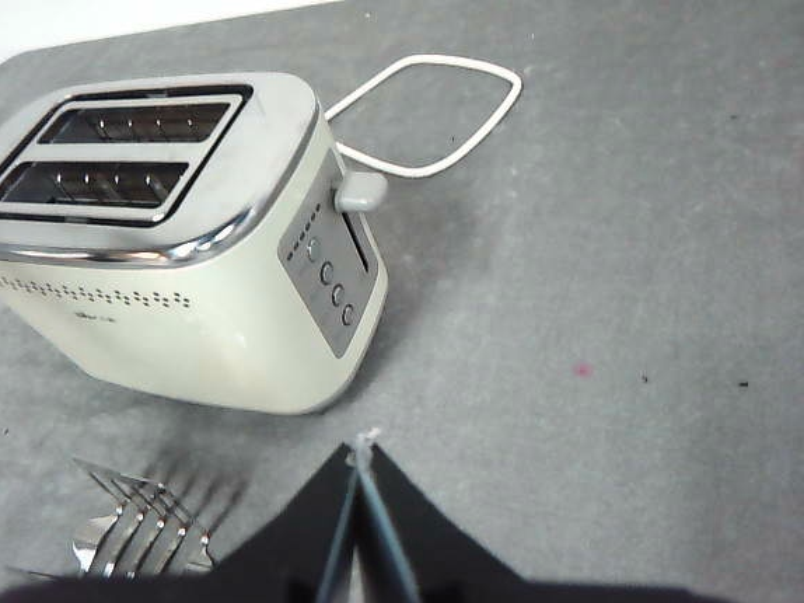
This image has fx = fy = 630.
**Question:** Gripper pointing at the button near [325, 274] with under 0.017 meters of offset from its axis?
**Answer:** no

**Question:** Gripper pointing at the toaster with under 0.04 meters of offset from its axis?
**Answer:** no

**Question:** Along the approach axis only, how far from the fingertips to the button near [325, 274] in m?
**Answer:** 0.248 meters

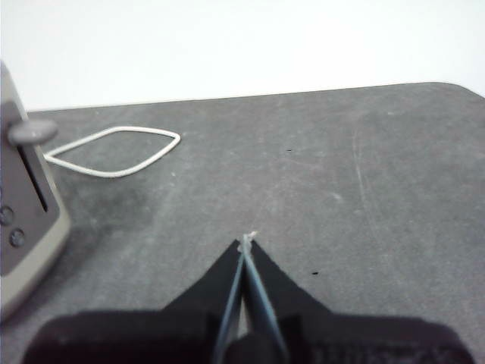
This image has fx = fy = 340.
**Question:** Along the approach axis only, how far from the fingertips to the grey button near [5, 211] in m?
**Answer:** 0.112 meters

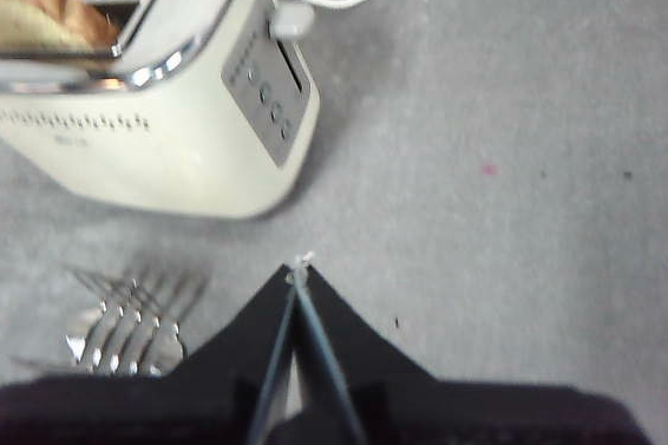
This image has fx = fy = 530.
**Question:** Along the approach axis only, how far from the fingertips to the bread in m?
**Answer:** 0.210 meters

